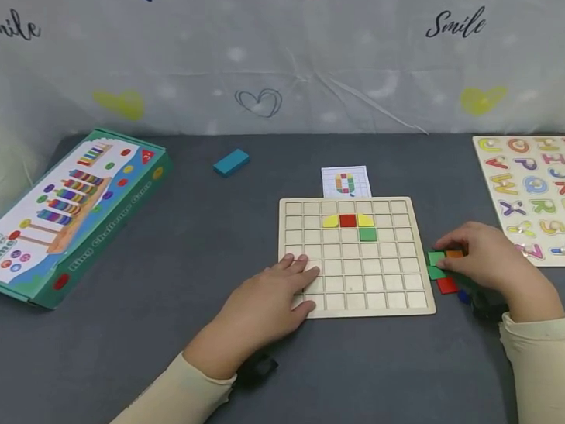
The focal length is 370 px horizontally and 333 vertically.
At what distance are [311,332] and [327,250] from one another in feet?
0.455

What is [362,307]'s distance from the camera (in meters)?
0.508

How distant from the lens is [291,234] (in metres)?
0.584

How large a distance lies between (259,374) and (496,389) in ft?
0.990

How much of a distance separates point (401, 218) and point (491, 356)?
0.821 feet

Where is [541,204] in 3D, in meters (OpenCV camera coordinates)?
(0.432, -0.014, 0.573)

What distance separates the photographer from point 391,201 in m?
0.605

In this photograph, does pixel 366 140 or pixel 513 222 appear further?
pixel 366 140

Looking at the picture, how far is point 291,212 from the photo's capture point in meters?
0.606

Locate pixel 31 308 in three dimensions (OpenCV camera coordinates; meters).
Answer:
(-0.344, 0.148, 0.545)

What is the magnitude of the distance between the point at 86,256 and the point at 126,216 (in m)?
0.085

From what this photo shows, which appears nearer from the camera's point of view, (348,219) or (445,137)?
(348,219)

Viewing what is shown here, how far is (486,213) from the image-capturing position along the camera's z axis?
57.2cm

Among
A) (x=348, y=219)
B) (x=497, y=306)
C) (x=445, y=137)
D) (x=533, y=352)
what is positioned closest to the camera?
(x=533, y=352)

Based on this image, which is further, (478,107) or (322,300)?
(478,107)

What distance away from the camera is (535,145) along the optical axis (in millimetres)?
643

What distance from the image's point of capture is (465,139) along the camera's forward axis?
0.690 meters

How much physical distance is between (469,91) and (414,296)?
0.398 meters

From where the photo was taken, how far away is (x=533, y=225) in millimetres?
555

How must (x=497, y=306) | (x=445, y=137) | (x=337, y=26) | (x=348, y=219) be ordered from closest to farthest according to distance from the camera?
(x=497, y=306), (x=337, y=26), (x=348, y=219), (x=445, y=137)

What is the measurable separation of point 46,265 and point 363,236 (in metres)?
0.450

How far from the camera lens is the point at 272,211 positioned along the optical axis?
1.987 ft

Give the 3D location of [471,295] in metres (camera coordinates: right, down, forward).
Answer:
(0.258, 0.128, 0.476)
